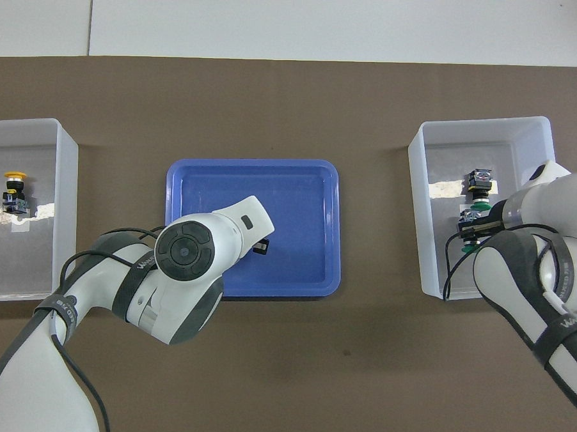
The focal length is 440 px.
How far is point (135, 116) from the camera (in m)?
0.913
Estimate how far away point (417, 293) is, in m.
0.863
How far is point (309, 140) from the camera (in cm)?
90.5
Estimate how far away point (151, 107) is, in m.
0.915
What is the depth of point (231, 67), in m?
0.927
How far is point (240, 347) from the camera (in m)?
0.850
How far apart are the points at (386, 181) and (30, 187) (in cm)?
72.1
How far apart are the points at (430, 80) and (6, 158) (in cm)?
89.6
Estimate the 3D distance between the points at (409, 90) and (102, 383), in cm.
85.4
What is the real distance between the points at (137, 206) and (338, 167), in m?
0.416
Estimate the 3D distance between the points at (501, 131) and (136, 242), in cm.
75.3
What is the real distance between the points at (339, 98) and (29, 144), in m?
0.646
